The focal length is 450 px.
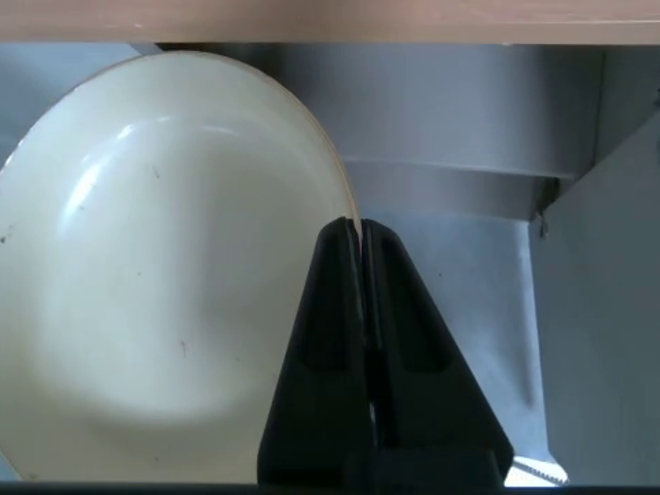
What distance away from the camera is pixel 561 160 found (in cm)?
55.9

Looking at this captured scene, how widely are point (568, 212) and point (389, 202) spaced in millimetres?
363

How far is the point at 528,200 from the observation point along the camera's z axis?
32.71 inches

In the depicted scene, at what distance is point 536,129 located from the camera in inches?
22.41

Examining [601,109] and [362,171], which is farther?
[362,171]

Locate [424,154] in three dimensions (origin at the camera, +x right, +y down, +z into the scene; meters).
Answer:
(0.126, -0.125, 0.605)

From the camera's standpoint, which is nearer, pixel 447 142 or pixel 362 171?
pixel 447 142

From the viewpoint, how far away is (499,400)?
3.049ft

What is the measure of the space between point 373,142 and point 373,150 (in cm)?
1.2

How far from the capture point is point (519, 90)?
0.579 metres

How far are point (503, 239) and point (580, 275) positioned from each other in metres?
0.418

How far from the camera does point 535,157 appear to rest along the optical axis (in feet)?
1.862

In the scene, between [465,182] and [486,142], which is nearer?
[486,142]

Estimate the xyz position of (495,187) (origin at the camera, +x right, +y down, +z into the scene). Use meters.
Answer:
(0.310, -0.112, 0.846)

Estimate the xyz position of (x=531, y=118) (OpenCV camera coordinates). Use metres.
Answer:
(0.255, -0.163, 0.572)

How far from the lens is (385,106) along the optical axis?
0.621 m

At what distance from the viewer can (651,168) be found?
36.4cm

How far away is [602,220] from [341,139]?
1.105 ft

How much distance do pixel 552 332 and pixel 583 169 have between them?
26.8 centimetres

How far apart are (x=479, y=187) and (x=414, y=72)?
318 millimetres

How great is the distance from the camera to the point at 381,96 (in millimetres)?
623
